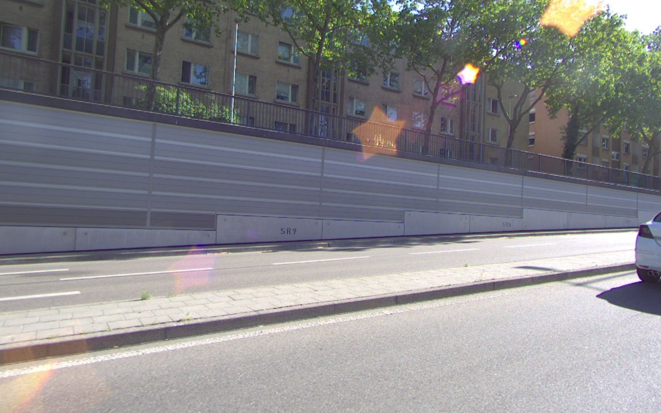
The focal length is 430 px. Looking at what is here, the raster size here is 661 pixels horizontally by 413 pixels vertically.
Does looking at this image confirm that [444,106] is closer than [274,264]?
No

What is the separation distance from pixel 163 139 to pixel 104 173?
1.92 m

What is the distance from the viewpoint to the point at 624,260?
730 cm

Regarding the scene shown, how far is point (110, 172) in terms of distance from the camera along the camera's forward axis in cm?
1207

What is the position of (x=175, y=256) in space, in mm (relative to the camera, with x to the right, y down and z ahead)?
(-4159, 1286, 11516)

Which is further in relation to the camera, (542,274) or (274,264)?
(274,264)

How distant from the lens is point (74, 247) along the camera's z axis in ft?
38.1

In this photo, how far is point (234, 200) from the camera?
14.1m

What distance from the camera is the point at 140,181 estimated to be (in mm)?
12541

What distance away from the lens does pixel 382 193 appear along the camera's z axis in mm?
17684

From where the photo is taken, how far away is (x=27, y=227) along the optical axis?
10.9m

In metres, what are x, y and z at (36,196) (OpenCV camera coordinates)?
(-7.79, -0.25, 11.09)

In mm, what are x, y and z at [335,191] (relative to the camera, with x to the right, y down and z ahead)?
(165, -558, 16376)

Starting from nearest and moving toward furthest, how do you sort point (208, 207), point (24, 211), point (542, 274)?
point (542, 274)
point (24, 211)
point (208, 207)

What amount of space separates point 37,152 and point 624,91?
39.1 meters

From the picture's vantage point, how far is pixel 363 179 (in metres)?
17.1

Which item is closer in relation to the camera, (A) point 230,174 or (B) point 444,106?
(A) point 230,174

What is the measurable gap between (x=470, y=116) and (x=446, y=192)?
1002 inches

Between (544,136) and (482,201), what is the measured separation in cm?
3706

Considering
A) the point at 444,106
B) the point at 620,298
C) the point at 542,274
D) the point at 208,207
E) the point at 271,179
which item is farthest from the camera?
the point at 444,106

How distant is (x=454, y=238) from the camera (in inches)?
723

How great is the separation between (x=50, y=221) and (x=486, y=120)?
129ft

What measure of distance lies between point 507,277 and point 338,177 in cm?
984
